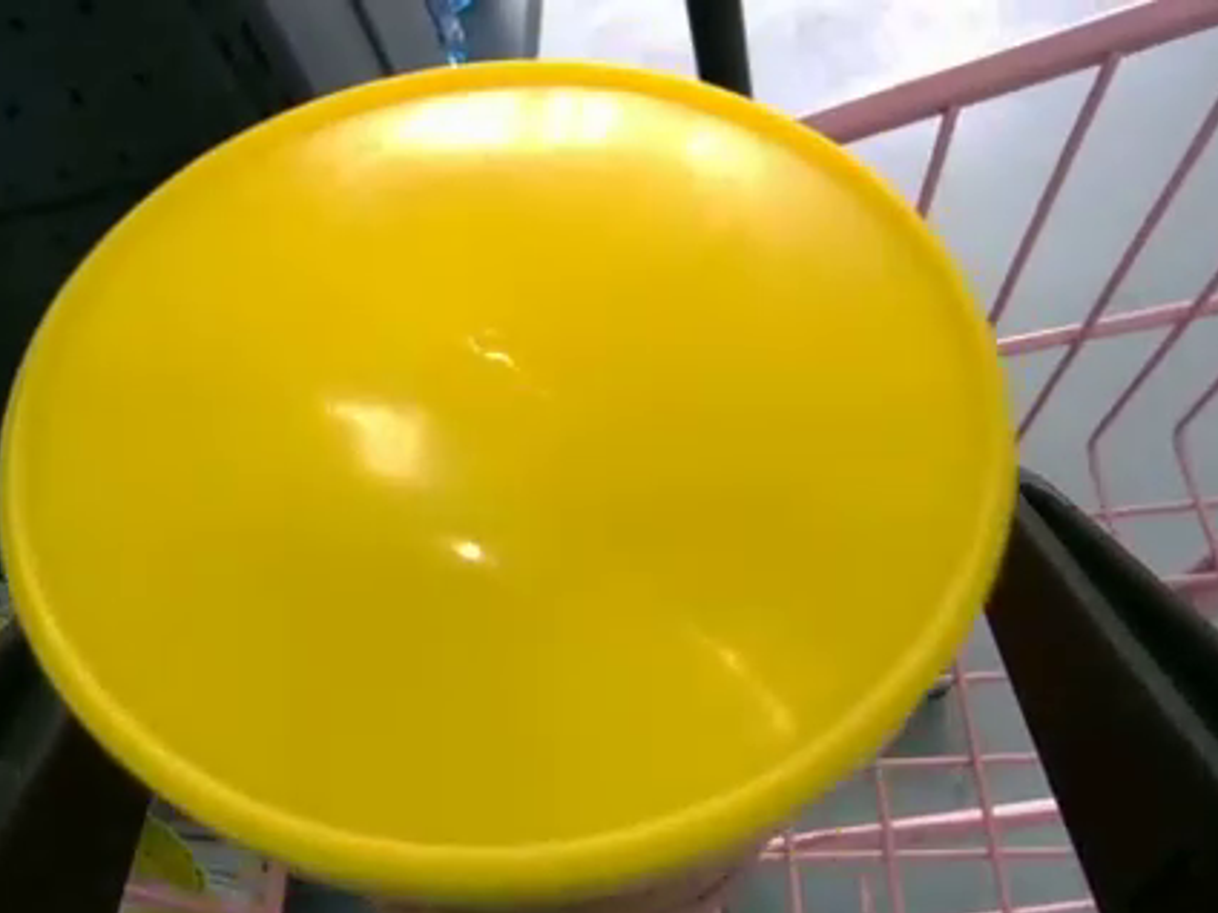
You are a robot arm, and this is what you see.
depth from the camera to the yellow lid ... 6.9 cm
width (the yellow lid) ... 7.0 cm
